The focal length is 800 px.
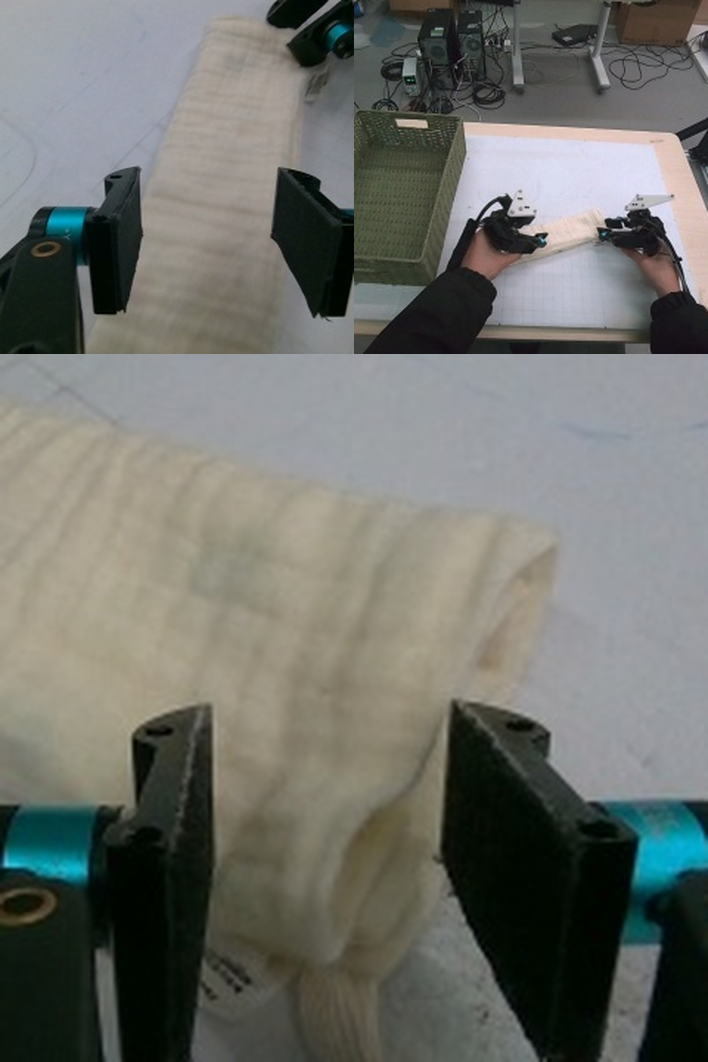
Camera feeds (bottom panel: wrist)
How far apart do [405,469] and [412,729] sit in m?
0.084

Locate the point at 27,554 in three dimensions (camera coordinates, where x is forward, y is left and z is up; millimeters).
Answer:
(121, 51, 24)

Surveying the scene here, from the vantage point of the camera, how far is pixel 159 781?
0.077m

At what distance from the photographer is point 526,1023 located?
7.9cm

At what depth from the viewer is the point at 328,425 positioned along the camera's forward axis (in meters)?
0.172

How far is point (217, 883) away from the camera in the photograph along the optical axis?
0.093 metres

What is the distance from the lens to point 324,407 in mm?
176

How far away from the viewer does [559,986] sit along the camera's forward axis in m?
0.073

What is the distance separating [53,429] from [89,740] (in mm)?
79

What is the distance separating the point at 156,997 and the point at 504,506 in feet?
0.392

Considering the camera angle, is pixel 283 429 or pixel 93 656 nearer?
pixel 93 656

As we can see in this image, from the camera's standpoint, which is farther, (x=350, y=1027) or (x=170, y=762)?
(x=350, y=1027)

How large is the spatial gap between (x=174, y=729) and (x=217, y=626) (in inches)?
0.97

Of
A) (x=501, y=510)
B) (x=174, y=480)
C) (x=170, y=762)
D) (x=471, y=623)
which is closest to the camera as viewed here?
(x=170, y=762)

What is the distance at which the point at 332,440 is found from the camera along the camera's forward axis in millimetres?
170

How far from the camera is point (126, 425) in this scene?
6.90 inches

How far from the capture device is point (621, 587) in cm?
14.7

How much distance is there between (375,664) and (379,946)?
34 mm

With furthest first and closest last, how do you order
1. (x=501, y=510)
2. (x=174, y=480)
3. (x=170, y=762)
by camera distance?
(x=501, y=510) → (x=174, y=480) → (x=170, y=762)

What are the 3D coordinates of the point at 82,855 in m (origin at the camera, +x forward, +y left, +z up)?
(0.071, 0.025, -0.014)

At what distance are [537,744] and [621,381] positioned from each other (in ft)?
0.392

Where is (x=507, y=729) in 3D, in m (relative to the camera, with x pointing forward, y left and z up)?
(0.089, -0.016, -0.002)

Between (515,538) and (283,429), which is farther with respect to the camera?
(283,429)
